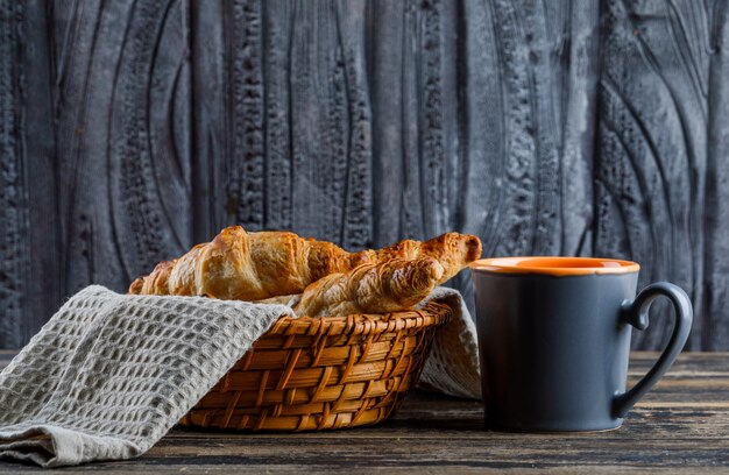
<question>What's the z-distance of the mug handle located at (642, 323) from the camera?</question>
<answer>779 millimetres</answer>
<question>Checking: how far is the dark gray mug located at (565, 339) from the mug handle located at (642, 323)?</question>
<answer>43 millimetres</answer>
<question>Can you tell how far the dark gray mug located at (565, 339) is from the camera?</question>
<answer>784 millimetres</answer>
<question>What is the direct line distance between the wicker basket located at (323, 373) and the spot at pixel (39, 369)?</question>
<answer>167 millimetres</answer>
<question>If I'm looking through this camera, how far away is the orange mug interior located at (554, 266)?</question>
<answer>858 millimetres</answer>
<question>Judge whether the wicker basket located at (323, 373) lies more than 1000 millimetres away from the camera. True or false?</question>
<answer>false</answer>
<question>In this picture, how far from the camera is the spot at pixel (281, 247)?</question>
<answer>845 millimetres</answer>
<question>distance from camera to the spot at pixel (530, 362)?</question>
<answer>789 millimetres</answer>
